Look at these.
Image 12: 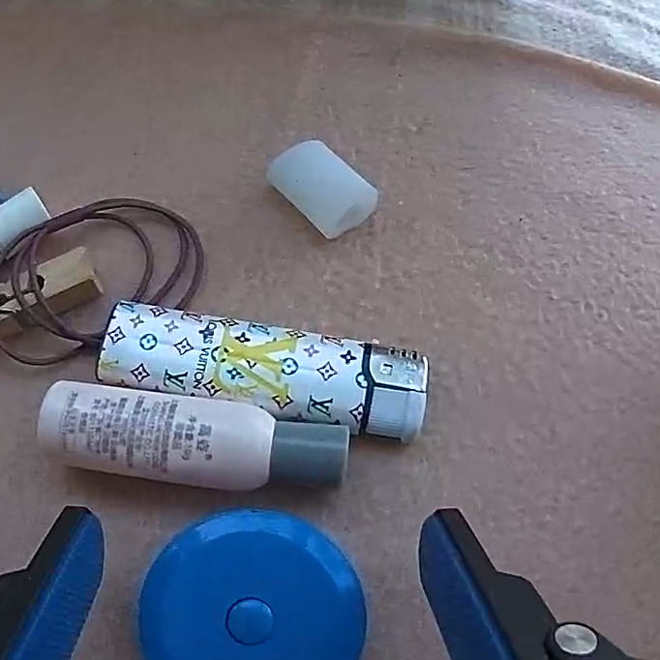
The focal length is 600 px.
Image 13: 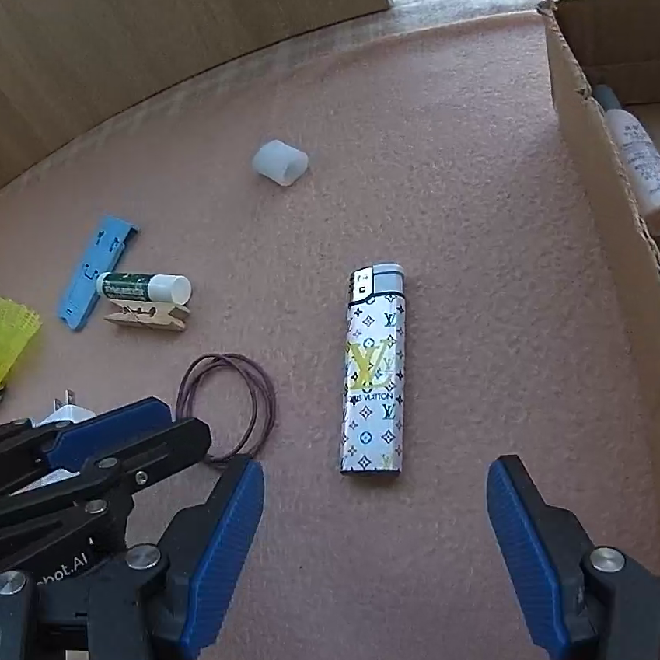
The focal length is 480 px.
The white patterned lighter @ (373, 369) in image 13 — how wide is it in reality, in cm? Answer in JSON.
{"answer_cm": 2.2}
